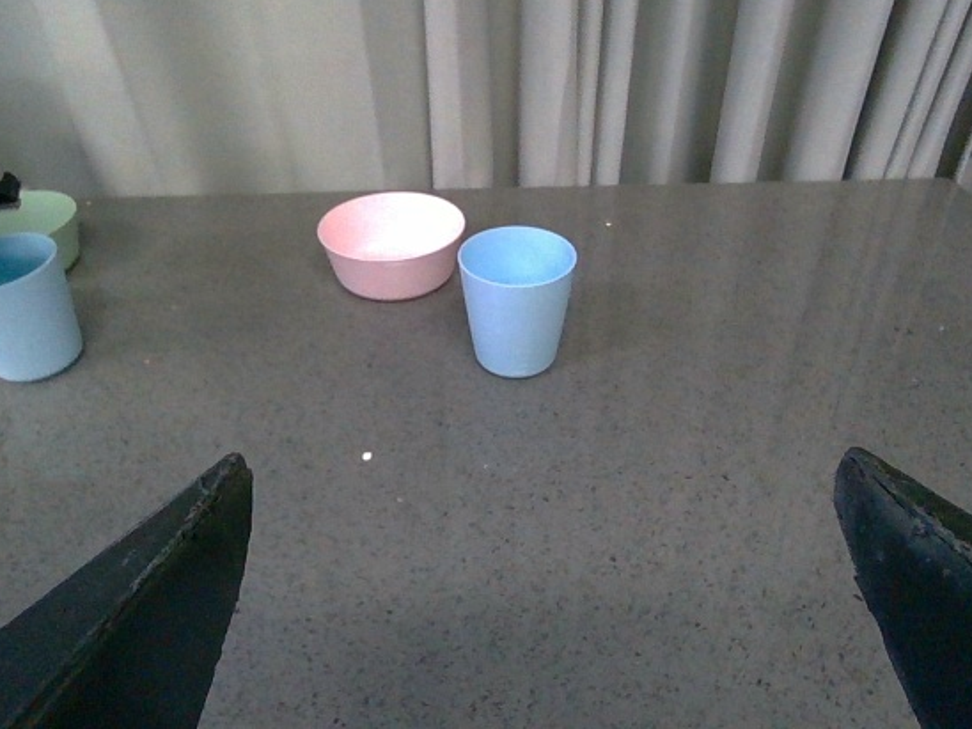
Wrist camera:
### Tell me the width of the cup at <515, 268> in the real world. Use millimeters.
Just about 65 millimeters.

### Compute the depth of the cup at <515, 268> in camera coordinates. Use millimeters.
Roughly 500 millimeters.

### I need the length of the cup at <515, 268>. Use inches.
My estimate is 4.1 inches.

